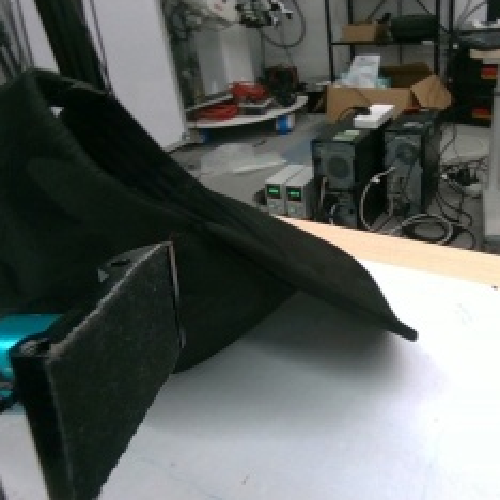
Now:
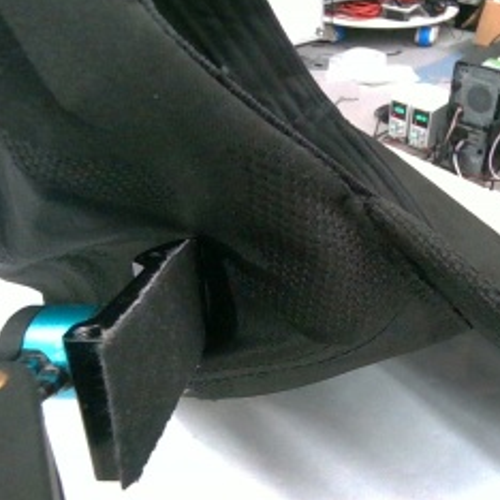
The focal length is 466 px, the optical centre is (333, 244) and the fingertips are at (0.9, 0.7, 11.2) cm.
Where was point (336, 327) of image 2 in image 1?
[206, 285]
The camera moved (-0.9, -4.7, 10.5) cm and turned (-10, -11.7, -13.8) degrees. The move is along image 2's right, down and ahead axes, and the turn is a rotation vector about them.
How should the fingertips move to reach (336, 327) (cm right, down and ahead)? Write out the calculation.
In image 1: (206, 285)
Lens distortion: small
Corrected for the turn = (206, 285) rotated by (10, 11.7, 13.8) degrees = (307, 185)
Disparity in y = 185 − 327 = -142 px
Pixels from centre = 185 − 244 = -59 px
Depth = (focal length × move down − pixels from centre × move ahead) / disparity = (466 × (-4.7) − (-59) × 10.5) / (-142) = (-2190.2 − (-619.5)) / (-142) = -1570.7 / (-142) = 11.1 cm
Right of the camera = (x − centre x) × depth / focal length = (336 − 333) × 11.1 / 466 = 0.1 cm
Down from the camera = (y − centre y) × depth / focal length = (327 − 244) × 11.1 / 466 = 2.0 cm
Offset = (right, down, depth) − fingertips = (0.1, 2.0, 11.1) − (0.9, 0.7, 11.2) = (-0.8, 1.3, -0.1) cm
Between the fingers? maybe
